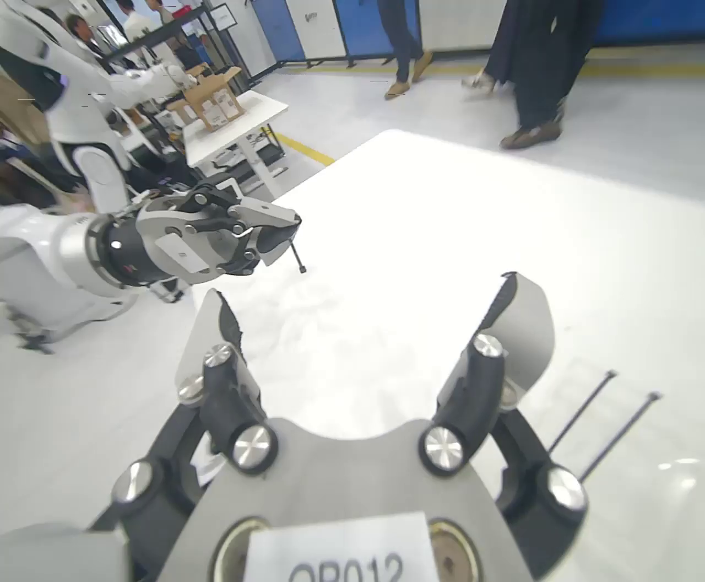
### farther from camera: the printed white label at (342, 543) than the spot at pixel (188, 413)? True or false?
false

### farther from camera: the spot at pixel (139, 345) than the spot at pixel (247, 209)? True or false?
true

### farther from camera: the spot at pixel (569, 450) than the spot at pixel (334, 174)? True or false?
false

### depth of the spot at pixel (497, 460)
~208 millimetres

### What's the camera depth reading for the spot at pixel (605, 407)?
~207 millimetres

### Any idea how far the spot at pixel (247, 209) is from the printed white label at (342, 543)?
~205 millimetres

